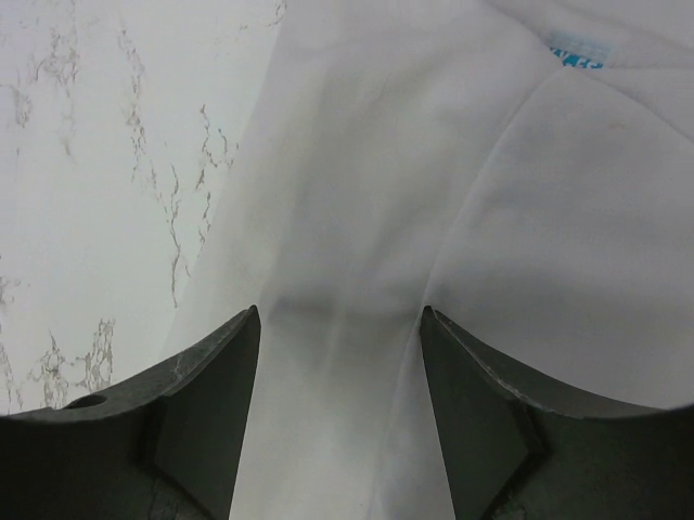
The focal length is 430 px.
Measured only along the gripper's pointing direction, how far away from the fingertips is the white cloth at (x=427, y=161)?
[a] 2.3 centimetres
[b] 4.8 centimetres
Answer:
b
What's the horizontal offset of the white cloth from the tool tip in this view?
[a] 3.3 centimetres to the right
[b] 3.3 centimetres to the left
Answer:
a
